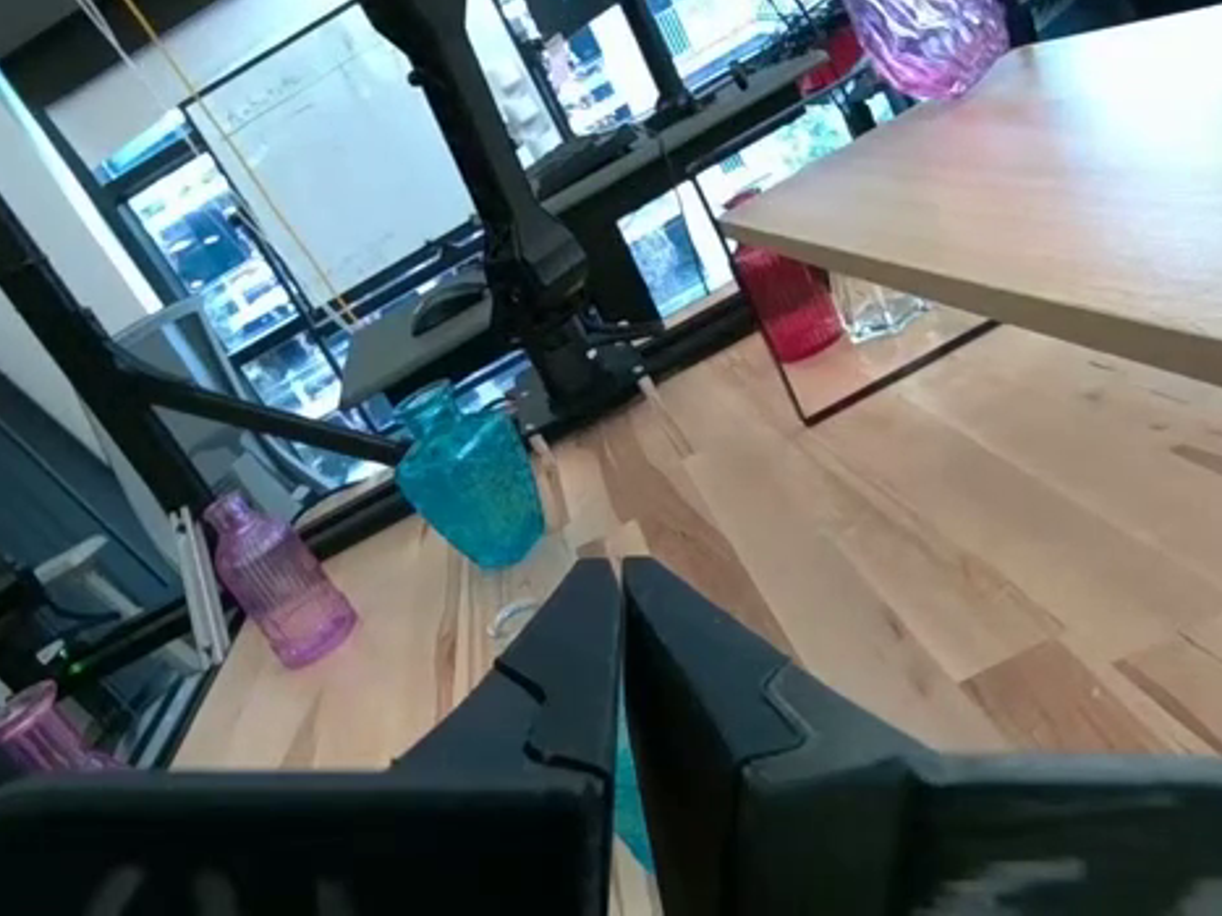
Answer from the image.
<question>Give me a length estimate for the teal-blue vase. (Unit: millimetres)</question>
<answer>Around 133 mm</answer>
<question>Does the teal-blue vase surpass 190 mm in width? Return a boolean.</question>
<answer>False</answer>
<question>Distance of the teal-blue vase from the lens? (Unit: millimetres)</question>
<answer>Around 556 mm</answer>
